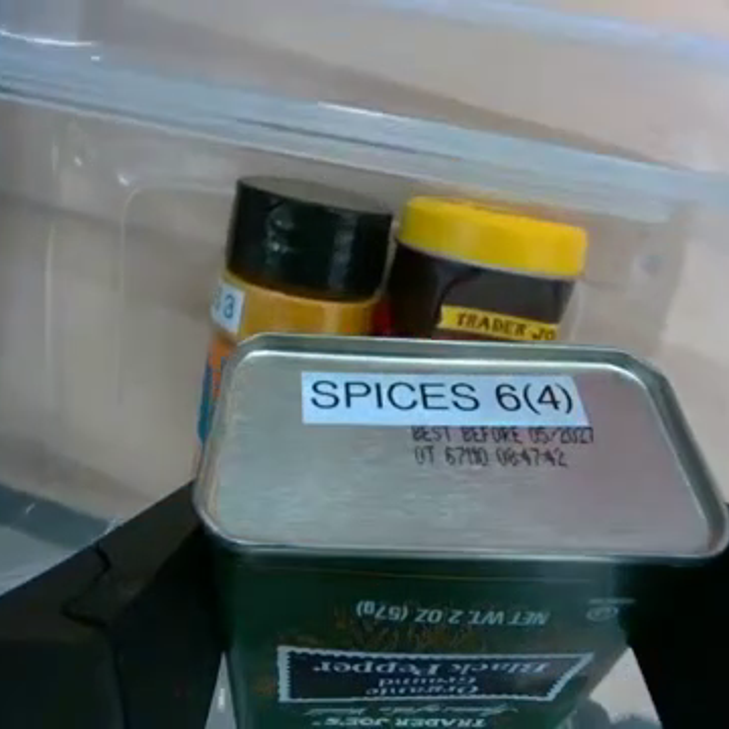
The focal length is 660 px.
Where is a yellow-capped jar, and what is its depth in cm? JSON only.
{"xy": [482, 274], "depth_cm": 16.5}
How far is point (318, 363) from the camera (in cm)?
8.4
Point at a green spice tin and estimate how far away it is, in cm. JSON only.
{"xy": [456, 505], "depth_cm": 7.2}
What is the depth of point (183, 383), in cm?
23.9
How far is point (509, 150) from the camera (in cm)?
19.3
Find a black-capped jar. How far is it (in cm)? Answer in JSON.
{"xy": [296, 274], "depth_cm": 16.7}
